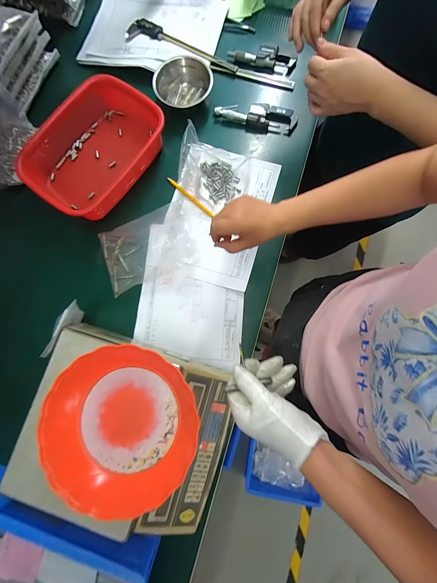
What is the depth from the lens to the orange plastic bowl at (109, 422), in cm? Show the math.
Edges: (117, 344), (117, 520)
Actual span parallel to the image plane ≈ 25.3 cm
Apparent span = 520 - 344 = 176 px
Focal length ≈ 260 px
Depth = focal length * actual span / apparent span = 260 * 25.3 / 176 = 37.4 cm
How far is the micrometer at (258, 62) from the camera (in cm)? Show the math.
Edges: (227, 52), (296, 64)
Actual span parallel to the image plane ≈ 15.9 cm
Apparent span = sqrt((296 - 227)^2 + (64 - 52)^2) = 70 px
Depth = focal length * actual span / apparent span = 260 * 15.9 / 70 = 59.1 cm
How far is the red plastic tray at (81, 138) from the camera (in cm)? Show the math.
Edges: (139, 91), (47, 202)
Actual span parallel to the image plane ≈ 31.0 cm
Apparent span = sqrt((139 - 47)^2 + (202 - 91)^2) = 144 px
Depth = focal length * actual span / apparent span = 260 * 31.0 / 144 = 56.0 cm
